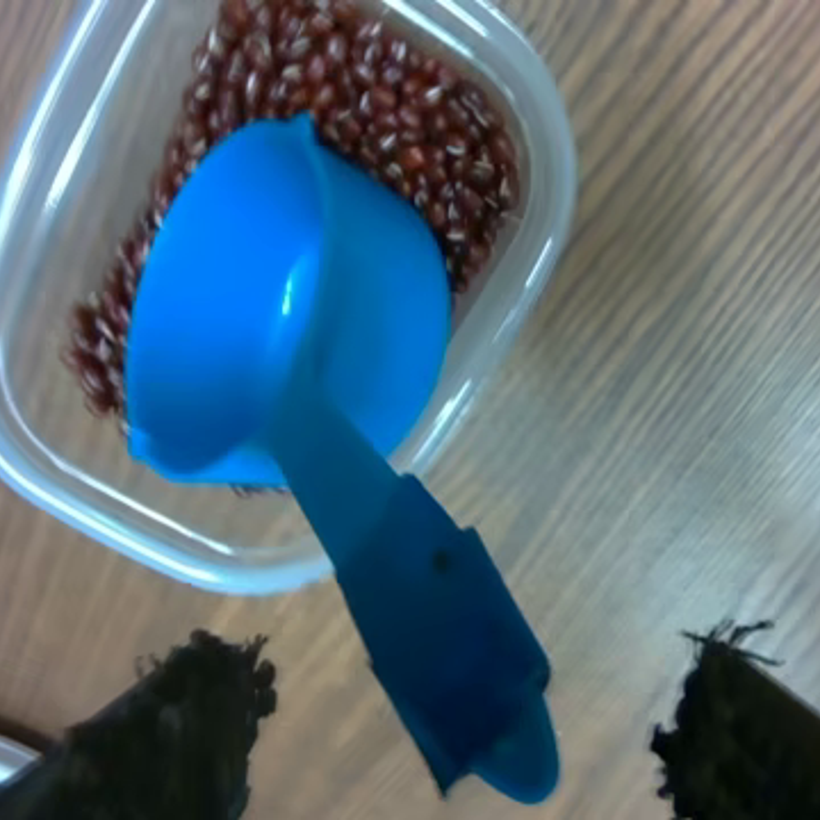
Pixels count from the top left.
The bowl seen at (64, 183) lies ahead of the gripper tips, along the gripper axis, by 0.106 metres.
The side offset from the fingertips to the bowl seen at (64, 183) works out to 0.097 metres left.
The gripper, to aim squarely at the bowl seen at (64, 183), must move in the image up.
